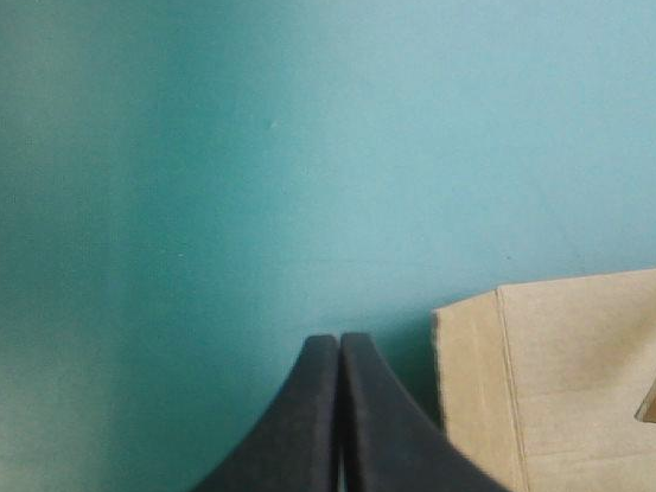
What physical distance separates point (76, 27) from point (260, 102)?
99 mm

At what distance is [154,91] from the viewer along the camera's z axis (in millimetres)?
291

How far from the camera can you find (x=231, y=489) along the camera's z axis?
0.069m

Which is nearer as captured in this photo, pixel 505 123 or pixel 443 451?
pixel 443 451

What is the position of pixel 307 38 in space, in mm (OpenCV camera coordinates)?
(-11, -111, 309)

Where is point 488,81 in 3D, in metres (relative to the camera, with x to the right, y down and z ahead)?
(0.087, -0.089, 0.315)

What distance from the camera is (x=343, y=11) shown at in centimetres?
31.5

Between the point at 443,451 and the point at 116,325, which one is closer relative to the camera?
the point at 443,451

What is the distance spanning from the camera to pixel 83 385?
10.16 inches

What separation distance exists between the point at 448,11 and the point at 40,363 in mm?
271

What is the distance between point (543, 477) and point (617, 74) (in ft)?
0.713

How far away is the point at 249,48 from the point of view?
30.3 centimetres

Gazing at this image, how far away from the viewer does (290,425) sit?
3.30 inches

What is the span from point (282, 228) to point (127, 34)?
127 millimetres

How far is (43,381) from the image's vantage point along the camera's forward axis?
0.256 meters

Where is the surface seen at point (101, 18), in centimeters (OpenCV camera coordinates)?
(-11.5, -11.6, 29.7)

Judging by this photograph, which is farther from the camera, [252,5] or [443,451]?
[252,5]

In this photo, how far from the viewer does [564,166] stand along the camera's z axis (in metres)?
0.308

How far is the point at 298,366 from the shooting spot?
102mm

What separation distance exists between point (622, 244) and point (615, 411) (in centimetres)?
8.4

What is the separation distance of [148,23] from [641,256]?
0.279m
